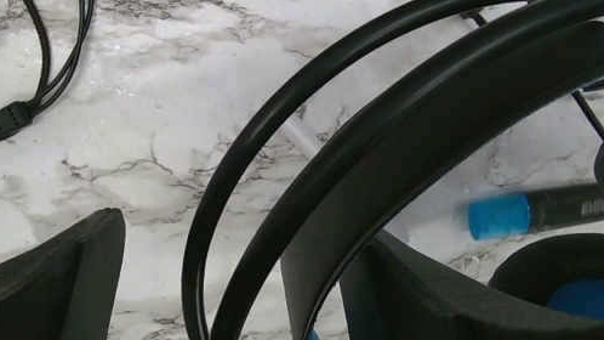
> If you want to line up with the black headband at pixel <368, 107>, is it a left or a right move?
right
